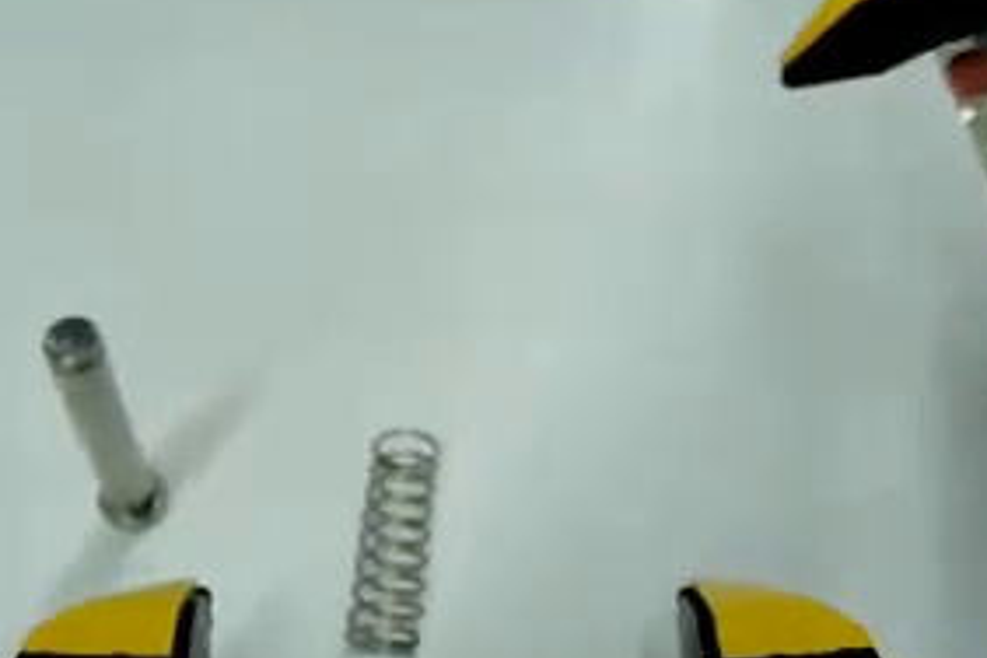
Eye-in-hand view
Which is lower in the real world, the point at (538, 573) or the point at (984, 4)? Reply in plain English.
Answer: The one that's lower is the point at (538, 573).
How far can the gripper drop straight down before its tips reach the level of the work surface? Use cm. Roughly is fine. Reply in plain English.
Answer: The fingertips are 3cm off the work surface.
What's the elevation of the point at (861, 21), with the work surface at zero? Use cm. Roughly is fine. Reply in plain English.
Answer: The point at (861, 21) is 10cm above the work surface.
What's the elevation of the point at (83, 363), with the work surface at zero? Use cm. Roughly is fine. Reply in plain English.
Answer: The point at (83, 363) is 5cm above the work surface.
